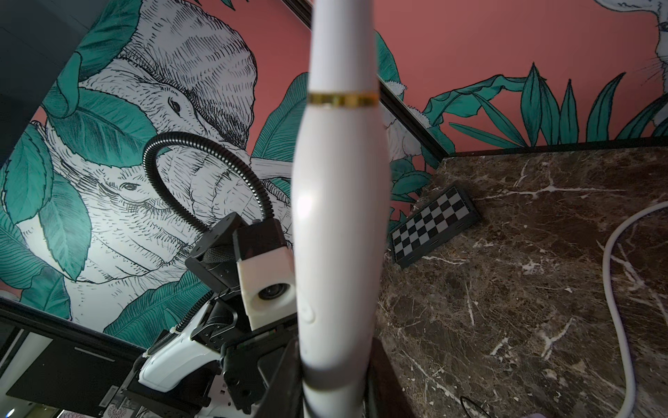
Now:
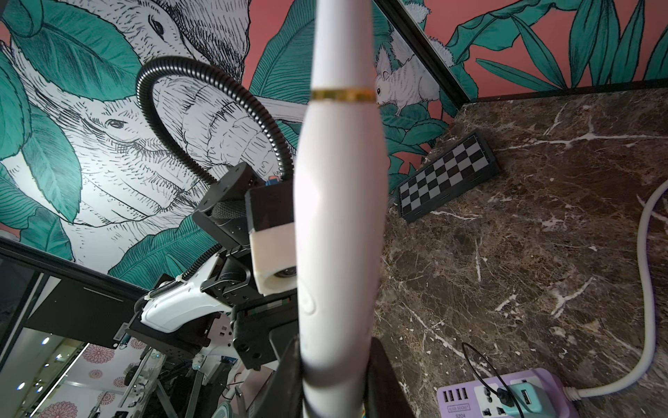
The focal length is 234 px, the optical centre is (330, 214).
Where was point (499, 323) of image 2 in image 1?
[496, 368]
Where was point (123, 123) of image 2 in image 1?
[136, 186]
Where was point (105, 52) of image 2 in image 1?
[127, 127]
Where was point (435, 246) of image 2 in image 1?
[429, 290]
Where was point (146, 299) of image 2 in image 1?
[144, 356]
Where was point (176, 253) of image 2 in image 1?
[174, 307]
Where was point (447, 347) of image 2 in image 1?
[449, 396]
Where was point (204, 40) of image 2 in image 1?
[215, 115]
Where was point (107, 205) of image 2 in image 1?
[112, 262]
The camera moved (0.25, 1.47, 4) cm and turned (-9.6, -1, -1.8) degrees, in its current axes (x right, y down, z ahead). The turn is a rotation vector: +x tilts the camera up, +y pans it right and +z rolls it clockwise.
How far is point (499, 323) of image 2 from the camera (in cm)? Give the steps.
Same point in image 1: (496, 368)
Lens distortion: small, but non-square pixels can throw off triangulation
Estimated depth ≈ 37.5 cm
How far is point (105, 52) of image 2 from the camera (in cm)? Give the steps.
Same point in image 1: (127, 127)
Lens distortion: small, but non-square pixels can throw off triangulation
Estimated depth ≈ 50.2 cm
